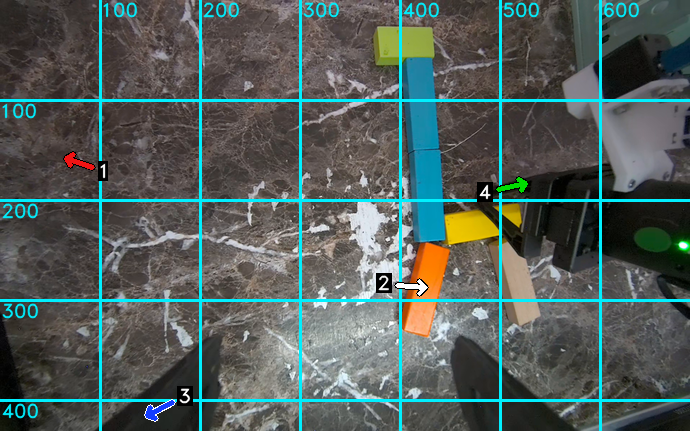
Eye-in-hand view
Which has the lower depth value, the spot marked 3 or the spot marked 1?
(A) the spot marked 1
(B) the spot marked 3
(B) the spot marked 3
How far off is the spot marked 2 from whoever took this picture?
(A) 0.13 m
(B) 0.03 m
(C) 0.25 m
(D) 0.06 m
(C) 0.25 m
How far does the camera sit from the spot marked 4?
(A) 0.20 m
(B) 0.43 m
(A) 0.20 m
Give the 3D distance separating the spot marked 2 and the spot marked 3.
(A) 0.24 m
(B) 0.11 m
(A) 0.24 m
